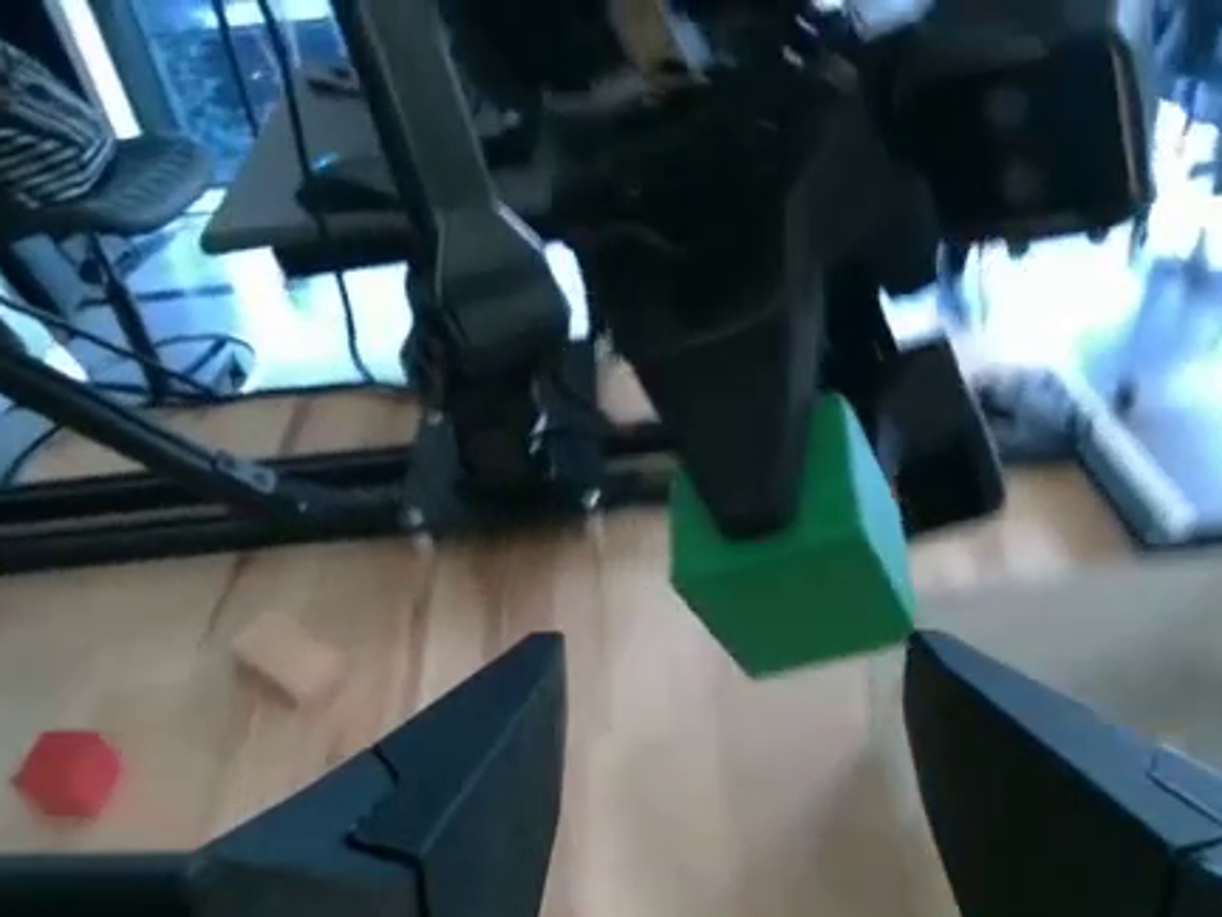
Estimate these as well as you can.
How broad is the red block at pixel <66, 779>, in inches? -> Something like 1.6 in.
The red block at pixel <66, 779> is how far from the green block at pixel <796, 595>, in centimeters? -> ~41.2 cm
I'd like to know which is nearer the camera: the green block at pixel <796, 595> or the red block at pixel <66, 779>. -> Closer: the green block
